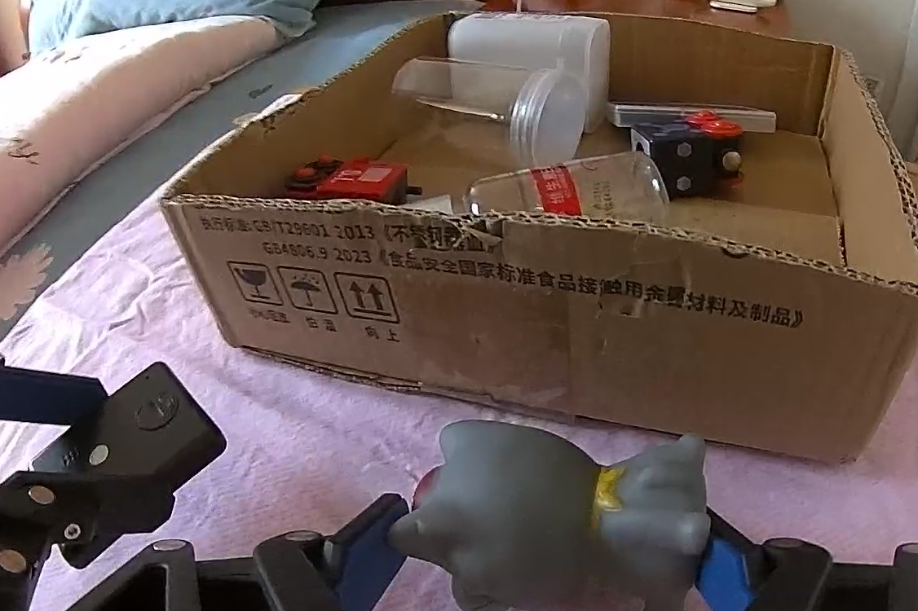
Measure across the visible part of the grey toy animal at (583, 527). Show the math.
Real size ≈ 6.2 cm
Endpoints: (409, 514), (707, 537)
Apparent size = √((707 - 409)² + (537 - 514)²) = 299 px
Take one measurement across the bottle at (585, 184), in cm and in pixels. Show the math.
Real size ≈ 6.4 cm
Endpoints: (480, 179), (665, 189)
Apparent size = √((665 - 480)² + (189 - 179)²) = 185 px
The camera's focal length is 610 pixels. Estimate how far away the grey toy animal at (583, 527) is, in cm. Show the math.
Depth = focal length × real size / apparent size = 610 × 6.2 / 299 = 12.6 cm
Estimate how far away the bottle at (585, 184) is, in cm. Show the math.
Depth = focal length × real size / apparent size = 610 × 6.4 / 185 = 21.1 cm
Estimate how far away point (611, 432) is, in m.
0.199
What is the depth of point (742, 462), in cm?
19.0
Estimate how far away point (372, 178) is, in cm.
22.8
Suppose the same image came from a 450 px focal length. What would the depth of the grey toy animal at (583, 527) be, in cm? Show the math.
Depth = focal length × real size / apparent size = 450 × 6.2 / 299 = 9.3 cm
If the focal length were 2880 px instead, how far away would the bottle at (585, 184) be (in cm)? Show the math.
Depth = focal length × real size / apparent size = 2880 × 6.4 / 185 = 99.6 cm
